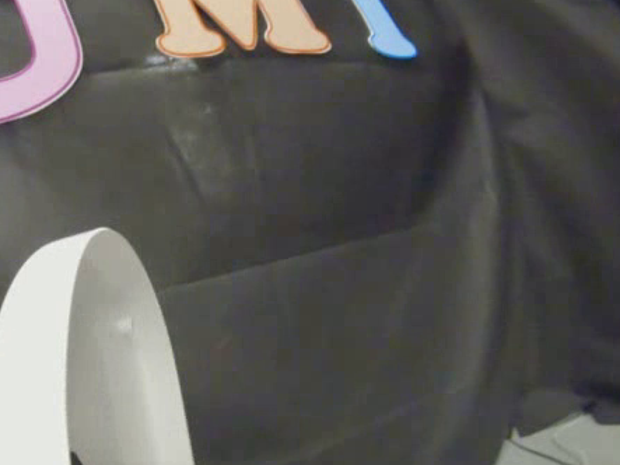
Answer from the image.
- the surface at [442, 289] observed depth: 92.4 centimetres.
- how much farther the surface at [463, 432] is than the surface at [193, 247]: 31.2 centimetres.
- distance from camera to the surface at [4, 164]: 50.1 centimetres.
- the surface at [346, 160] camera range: 78.4 centimetres.
